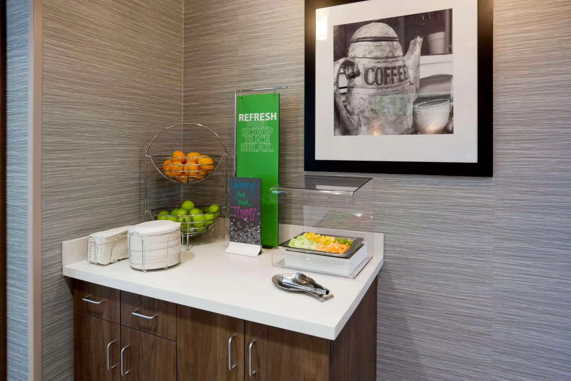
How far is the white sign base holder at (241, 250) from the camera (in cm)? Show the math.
Edge pixels: (227, 247), (260, 251)
Actual size ≈ 15.7 cm
Apparent size = √((260 - 227)² + (251 - 247)²) = 33 px
Focal length ≈ 350 px
Depth = focal length × actual size / apparent size = 350 × 15.7 / 33 = 166.5 cm
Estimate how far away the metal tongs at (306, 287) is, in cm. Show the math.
Edge pixels: (272, 277), (333, 295)
Actual size ≈ 21.7 cm
Apparent size = √((333 - 272)² + (295 - 277)²) = 64 px
Depth = focal length × actual size / apparent size = 350 × 21.7 / 64 = 118.7 cm
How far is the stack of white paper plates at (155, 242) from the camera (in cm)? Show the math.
Edge pixels: (128, 246), (182, 246)
Actual size ≈ 21.1 cm
Apparent size = 182 - 128 = 54 px
Depth = focal length × actual size / apparent size = 350 × 21.1 / 54 = 136.8 cm
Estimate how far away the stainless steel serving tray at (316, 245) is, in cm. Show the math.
Edge pixels: (281, 243), (356, 251)
Actual size ≈ 29.4 cm
Apparent size = √((356 - 281)² + (251 - 243)²) = 75 px
Depth = focal length × actual size / apparent size = 350 × 29.4 / 75 = 137.2 cm
